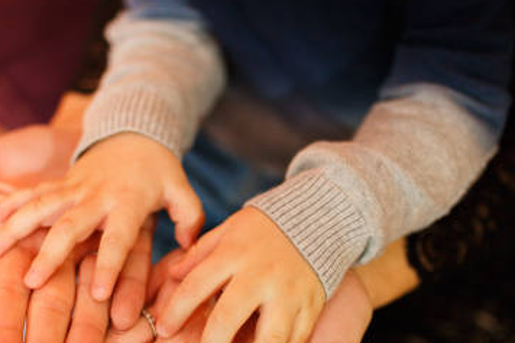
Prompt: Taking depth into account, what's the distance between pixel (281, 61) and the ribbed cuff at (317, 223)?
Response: 15.0 centimetres

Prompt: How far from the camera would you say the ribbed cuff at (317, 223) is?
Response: 38.2 centimetres

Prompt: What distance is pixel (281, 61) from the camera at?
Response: 49.1 centimetres

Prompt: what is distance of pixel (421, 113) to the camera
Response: 42.5 centimetres

